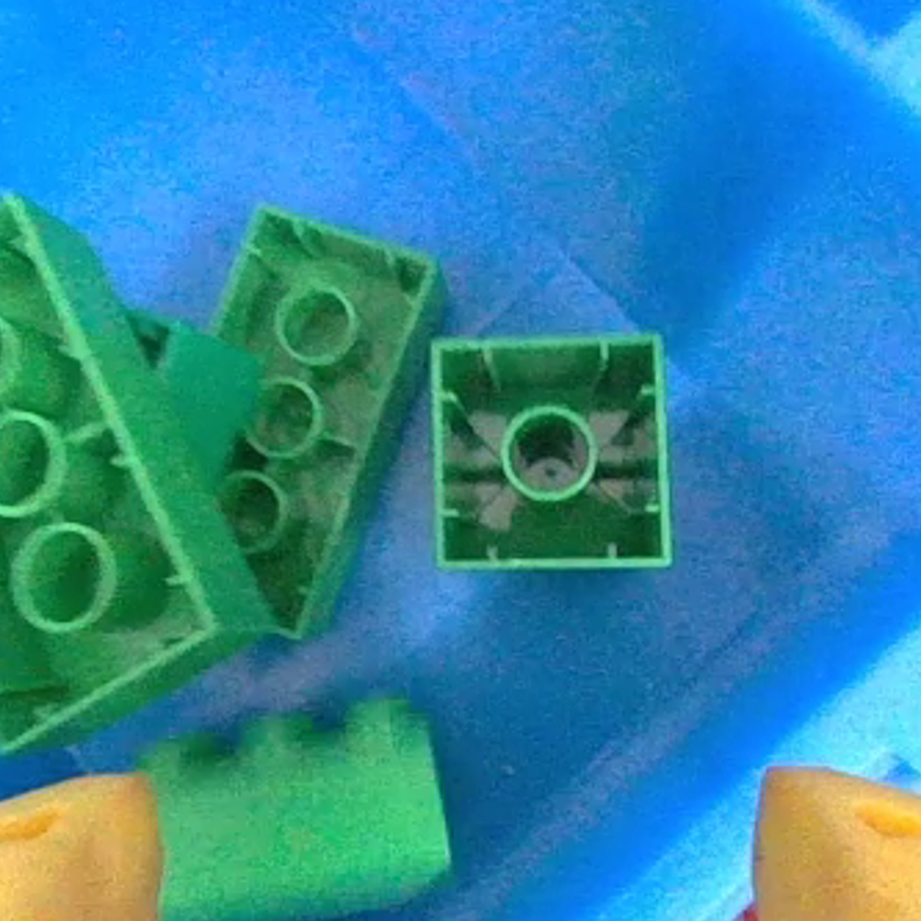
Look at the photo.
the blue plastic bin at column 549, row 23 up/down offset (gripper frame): 5.9cm up
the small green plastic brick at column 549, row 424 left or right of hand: right
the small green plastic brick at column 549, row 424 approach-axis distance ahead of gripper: 6.5cm
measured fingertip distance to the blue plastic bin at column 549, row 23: 9.0cm
